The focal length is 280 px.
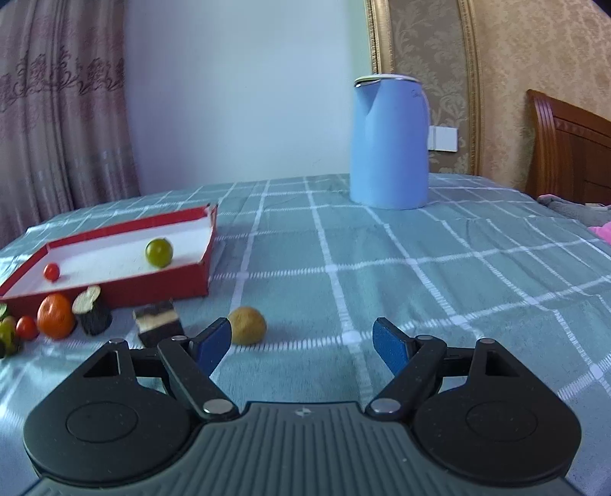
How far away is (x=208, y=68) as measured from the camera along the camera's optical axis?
1034mm

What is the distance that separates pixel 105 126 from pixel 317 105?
3.490 ft

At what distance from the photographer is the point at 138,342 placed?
0.199 metres

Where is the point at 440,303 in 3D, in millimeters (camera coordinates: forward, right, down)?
(225, 118, 42)

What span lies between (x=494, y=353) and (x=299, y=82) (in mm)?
1186

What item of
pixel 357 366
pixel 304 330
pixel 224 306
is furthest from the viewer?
pixel 224 306

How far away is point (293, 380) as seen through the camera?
0.162 metres

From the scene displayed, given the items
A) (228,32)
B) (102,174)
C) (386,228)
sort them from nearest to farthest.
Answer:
(386,228) → (228,32) → (102,174)

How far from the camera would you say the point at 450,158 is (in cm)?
91.5

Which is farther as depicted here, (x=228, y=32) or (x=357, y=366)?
(x=228, y=32)

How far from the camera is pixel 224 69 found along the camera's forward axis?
1027 mm

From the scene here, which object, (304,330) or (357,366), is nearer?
(357,366)

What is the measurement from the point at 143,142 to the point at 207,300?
4.590 ft

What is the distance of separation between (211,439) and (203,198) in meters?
0.621

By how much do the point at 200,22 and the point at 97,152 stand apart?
0.803m

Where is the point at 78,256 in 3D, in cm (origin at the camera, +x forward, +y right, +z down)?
(36.0, -36.6, 0.2)

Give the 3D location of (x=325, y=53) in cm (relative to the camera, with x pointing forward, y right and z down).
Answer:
(92.8, 8.8, -79.9)

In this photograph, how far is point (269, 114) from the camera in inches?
42.91

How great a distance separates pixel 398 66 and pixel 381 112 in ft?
2.072

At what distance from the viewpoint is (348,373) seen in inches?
6.45

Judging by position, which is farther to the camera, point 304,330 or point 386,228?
point 386,228

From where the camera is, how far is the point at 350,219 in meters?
0.423

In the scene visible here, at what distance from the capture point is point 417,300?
231 millimetres
